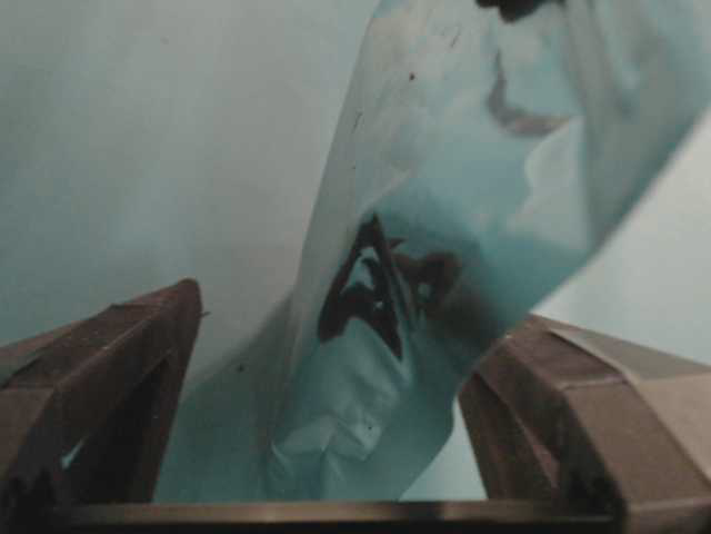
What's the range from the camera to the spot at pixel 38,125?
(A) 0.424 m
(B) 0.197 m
B
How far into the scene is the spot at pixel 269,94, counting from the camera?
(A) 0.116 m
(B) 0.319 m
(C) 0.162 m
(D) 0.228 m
D
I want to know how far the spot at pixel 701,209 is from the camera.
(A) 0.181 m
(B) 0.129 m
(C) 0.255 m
C
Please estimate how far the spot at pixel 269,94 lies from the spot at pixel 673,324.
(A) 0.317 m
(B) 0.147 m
B
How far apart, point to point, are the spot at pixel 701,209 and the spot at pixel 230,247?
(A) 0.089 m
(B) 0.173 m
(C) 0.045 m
B
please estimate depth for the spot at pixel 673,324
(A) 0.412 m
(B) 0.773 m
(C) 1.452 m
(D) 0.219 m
D
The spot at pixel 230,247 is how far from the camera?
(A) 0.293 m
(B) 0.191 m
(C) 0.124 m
B
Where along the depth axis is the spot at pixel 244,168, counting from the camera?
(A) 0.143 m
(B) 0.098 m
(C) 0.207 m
C
